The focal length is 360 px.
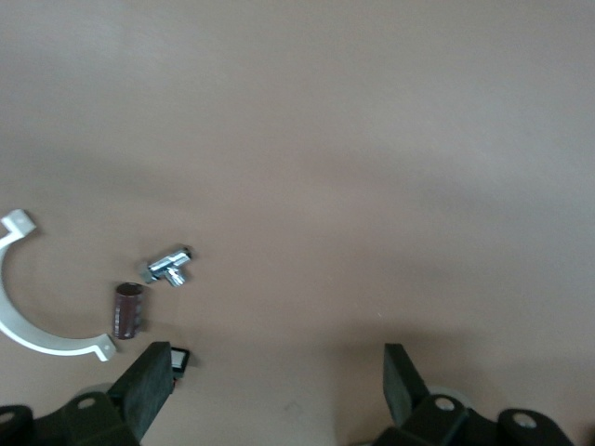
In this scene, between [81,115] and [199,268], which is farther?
[199,268]

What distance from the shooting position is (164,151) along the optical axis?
38.2 cm

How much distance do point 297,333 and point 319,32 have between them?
34.7 cm

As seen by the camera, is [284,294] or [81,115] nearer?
[81,115]

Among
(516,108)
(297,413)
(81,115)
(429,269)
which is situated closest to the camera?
(81,115)

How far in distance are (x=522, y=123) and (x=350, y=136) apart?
0.193m

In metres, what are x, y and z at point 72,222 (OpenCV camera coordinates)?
(-0.254, -0.005, 0.399)

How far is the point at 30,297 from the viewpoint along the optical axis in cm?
42.4

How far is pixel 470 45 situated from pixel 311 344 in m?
0.390

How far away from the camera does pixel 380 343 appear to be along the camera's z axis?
476mm

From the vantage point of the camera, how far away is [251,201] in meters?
0.404

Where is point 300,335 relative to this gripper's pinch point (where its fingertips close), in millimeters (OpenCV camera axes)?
(11, 78, 300)

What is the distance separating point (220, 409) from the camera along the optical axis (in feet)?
1.618

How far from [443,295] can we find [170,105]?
1.287 feet

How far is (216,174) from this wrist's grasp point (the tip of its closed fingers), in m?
0.270

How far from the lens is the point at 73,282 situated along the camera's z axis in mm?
421

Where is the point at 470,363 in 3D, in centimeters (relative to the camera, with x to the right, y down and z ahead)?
(23.7, 19.0, 49.7)

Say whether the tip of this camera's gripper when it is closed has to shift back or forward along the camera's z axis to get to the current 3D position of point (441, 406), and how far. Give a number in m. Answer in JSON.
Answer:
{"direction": "back", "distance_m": 0.060}

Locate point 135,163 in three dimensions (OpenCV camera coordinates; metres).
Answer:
(-0.176, -0.068, 0.383)

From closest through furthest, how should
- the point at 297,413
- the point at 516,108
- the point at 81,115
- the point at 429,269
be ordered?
the point at 81,115 → the point at 516,108 → the point at 429,269 → the point at 297,413

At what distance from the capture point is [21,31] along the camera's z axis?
0.339 metres

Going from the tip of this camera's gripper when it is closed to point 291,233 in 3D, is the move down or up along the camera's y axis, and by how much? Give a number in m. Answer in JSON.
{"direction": "up", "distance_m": 0.055}

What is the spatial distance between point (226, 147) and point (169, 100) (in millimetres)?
72

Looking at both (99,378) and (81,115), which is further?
(99,378)

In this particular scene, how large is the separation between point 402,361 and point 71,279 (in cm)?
42.1

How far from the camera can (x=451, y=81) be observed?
37.8 centimetres

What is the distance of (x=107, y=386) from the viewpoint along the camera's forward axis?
46.1 cm
